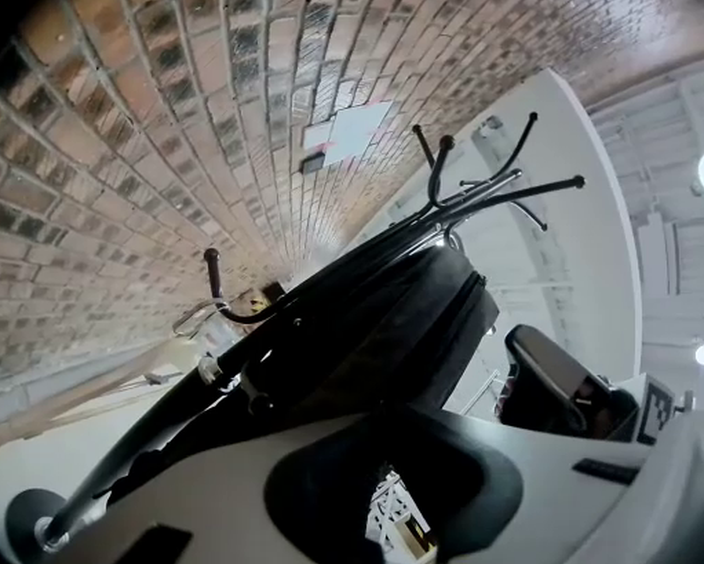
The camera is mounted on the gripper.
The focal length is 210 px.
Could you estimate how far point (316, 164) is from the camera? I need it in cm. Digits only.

74.3

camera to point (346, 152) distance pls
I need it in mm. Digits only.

770

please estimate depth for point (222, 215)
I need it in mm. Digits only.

685

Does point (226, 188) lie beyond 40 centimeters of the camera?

Yes.

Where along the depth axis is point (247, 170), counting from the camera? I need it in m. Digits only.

0.557

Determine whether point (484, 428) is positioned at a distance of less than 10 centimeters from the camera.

Yes.

